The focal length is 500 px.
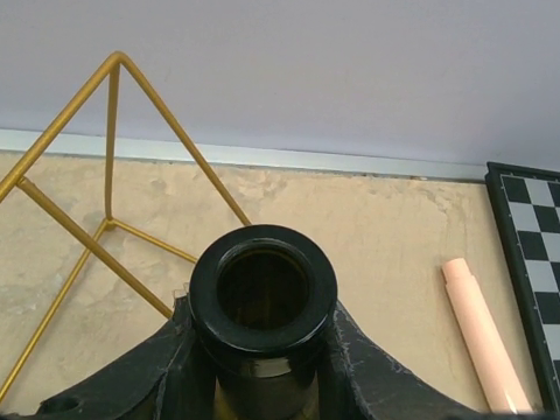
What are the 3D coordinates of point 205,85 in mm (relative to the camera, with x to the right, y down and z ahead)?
(-65, -110, 447)

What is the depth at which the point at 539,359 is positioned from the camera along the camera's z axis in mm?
487

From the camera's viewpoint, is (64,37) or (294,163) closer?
(64,37)

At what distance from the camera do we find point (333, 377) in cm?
8.4

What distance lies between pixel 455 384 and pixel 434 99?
0.915 feet

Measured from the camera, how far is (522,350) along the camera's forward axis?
0.502 metres

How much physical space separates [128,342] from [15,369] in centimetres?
7.9

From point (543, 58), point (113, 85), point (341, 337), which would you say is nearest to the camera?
point (341, 337)

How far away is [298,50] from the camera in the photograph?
421 mm

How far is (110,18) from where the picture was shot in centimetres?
37.2

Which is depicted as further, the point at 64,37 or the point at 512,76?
the point at 512,76

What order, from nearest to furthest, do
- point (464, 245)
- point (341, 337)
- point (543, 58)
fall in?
point (341, 337)
point (543, 58)
point (464, 245)

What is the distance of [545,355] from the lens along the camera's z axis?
487 mm

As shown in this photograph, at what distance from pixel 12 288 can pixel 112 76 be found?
21.2 centimetres

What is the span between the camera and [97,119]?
0.465 m

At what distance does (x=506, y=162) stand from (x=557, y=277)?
165 mm

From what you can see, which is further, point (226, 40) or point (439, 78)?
point (439, 78)

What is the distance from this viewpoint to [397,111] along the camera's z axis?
511 mm

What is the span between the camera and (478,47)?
0.441 m

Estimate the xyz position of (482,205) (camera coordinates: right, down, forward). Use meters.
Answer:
(0.237, -0.005, 0.578)

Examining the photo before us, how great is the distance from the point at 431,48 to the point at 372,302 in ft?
0.779

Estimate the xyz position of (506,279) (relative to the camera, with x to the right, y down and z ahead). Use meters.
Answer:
(0.249, 0.076, 0.539)

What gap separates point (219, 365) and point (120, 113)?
0.410 m
